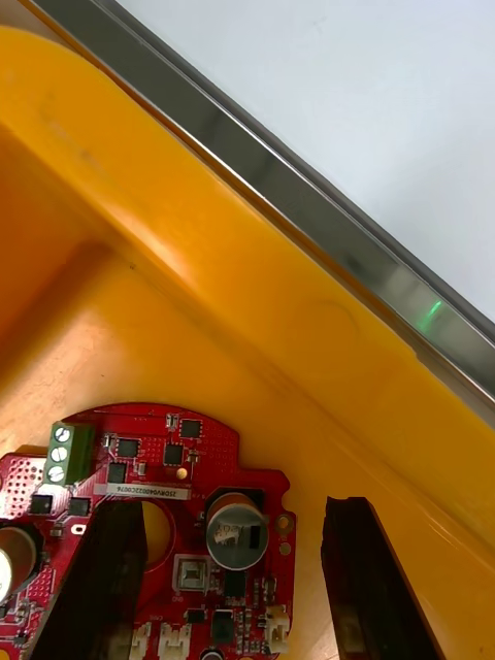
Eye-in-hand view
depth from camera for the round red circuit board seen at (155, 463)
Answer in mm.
That's 120mm.
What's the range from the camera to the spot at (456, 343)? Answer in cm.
It's 10.9cm away.
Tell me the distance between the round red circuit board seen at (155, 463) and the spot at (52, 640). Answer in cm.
Roughly 5.7cm.
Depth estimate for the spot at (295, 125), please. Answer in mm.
128mm.
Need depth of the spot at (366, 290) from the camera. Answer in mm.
Approximately 110mm.
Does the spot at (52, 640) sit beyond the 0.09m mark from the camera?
No.
